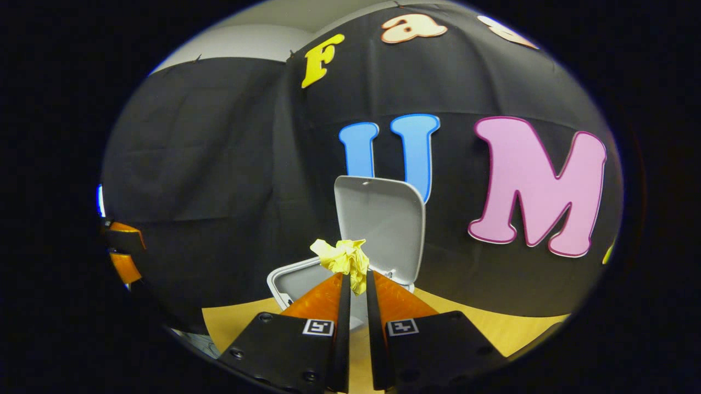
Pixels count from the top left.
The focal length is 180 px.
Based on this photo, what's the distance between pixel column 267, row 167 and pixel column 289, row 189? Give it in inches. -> Close to 6.7 inches.
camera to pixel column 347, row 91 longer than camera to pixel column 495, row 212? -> Yes
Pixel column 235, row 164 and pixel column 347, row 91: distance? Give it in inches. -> 23.2 inches
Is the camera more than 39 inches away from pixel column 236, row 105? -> No
